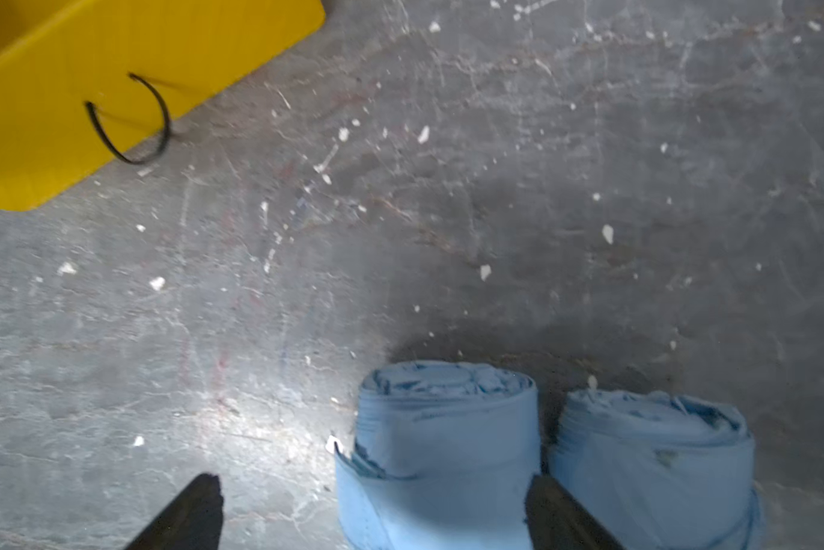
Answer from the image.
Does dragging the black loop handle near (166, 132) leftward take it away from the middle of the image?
yes

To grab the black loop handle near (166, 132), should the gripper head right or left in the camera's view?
left

